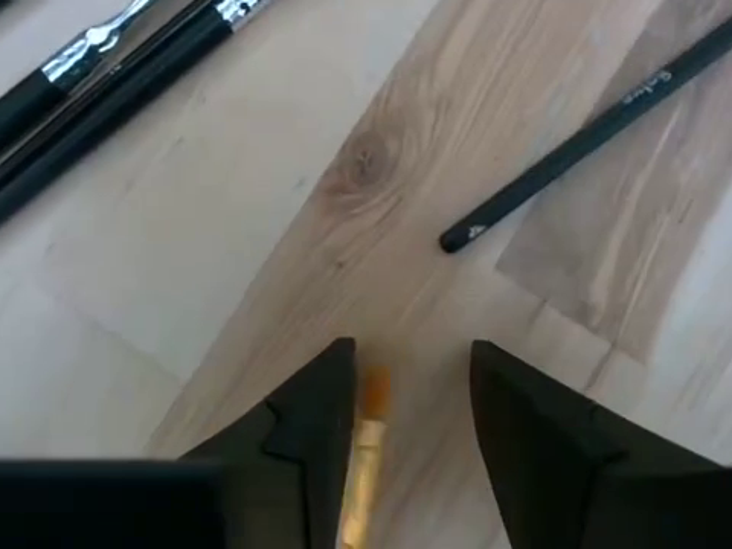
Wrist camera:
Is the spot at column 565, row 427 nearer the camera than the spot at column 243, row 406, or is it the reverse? spot at column 565, row 427
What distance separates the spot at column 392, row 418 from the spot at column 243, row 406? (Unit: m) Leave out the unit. 0.032
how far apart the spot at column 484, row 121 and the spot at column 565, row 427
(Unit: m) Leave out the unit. 0.066
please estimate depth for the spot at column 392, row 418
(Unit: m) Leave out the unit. 0.105
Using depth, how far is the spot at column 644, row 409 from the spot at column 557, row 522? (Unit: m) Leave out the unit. 0.050
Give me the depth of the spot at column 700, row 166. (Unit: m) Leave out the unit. 0.104
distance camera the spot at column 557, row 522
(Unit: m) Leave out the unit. 0.066
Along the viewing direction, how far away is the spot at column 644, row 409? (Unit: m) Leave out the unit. 0.103
